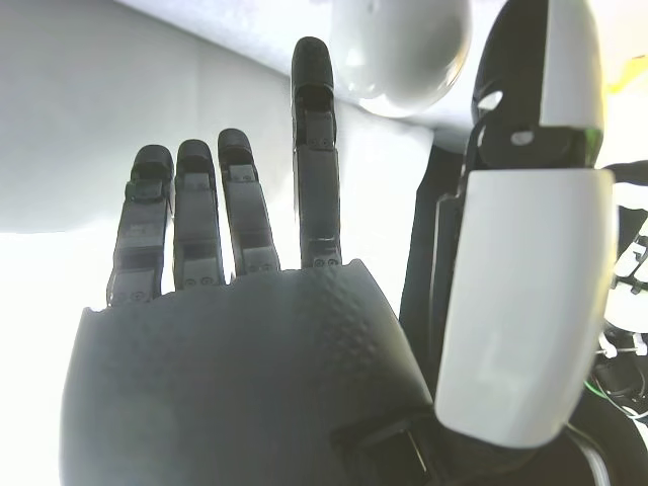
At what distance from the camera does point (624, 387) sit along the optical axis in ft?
1.670
